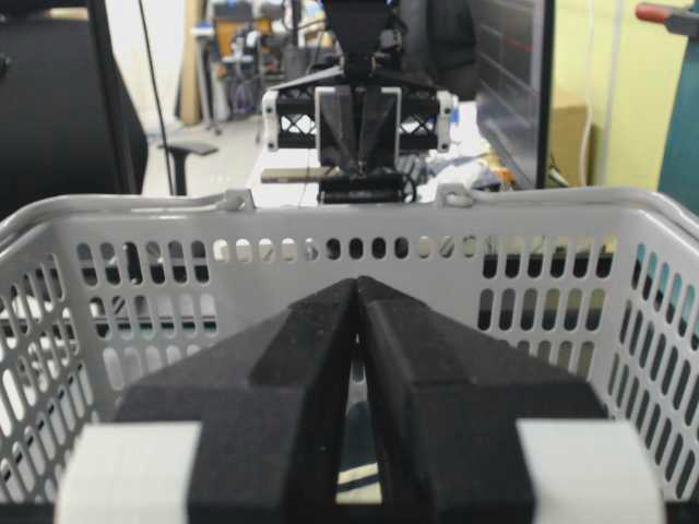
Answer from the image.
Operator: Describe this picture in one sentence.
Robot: A black gripper with white pieces on its sides is held at a light grey plastic basket with slotted walls, with another robot arm, a monitor and a black chair in the room behind.
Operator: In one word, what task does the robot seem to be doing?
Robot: Picking
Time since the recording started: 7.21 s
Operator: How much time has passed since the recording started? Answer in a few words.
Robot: 7.21 s
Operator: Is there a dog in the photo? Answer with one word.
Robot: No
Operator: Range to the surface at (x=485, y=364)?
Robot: 9 centimetres
